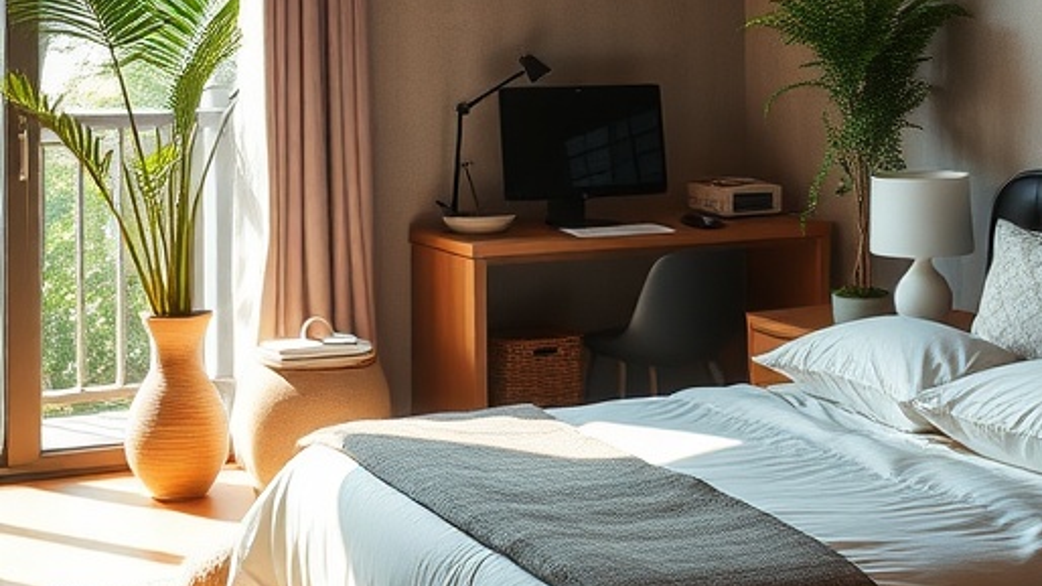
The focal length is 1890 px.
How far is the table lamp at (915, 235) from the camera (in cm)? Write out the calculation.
Opposite edges: (925, 171), (924, 319)
True size ≈ 33.6 cm
Apparent size = √((925 - 924)² + (319 - 171)²) = 148 px
Depth = focal length × true size / apparent size = 1890 × 33.6 / 148 = 429.1 cm
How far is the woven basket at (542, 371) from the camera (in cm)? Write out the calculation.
Opposite edges: (488, 372), (585, 372)
True size ≈ 26.5 cm
Apparent size = 585 - 488 = 97 px
Depth = focal length × true size / apparent size = 1890 × 26.5 / 97 = 516.3 cm
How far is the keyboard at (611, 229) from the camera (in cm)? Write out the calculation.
Opposite edges: (565, 232), (672, 228)
True size ≈ 29.8 cm
Apparent size = √((672 - 565)² + (232 - 228)²) = 107 px
Depth = focal length × true size / apparent size = 1890 × 29.8 / 107 = 526.4 cm
